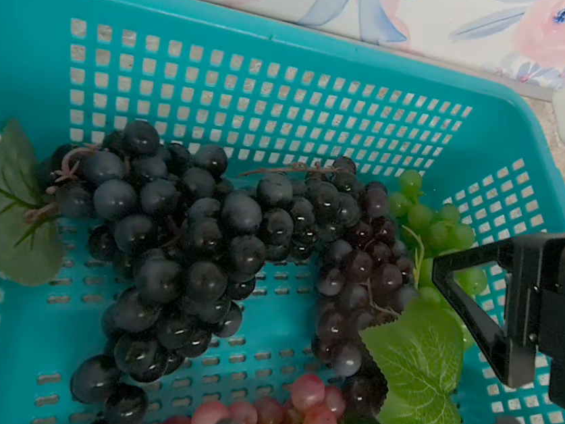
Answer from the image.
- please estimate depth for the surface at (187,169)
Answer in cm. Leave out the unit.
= 27.5
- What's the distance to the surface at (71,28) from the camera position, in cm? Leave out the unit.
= 22.9
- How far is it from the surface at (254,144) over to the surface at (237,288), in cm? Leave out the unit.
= 9.7
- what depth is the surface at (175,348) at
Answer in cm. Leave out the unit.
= 23.3
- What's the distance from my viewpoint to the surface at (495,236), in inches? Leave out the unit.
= 12.5
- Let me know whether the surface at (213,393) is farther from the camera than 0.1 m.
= Yes.
